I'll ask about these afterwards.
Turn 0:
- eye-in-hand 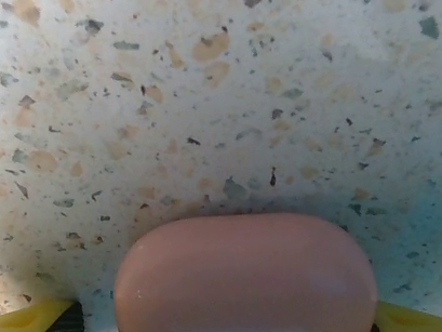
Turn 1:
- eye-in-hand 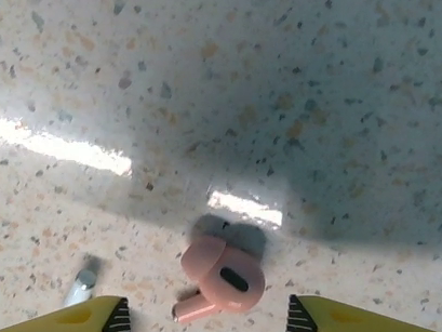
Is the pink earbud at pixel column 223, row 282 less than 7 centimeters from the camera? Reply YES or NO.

NO

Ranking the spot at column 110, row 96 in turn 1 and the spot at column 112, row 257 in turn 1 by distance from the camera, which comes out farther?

spot at column 112, row 257 in turn 1

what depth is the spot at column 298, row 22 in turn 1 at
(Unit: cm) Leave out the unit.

8.7

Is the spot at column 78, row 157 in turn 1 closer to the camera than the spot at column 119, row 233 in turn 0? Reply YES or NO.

NO

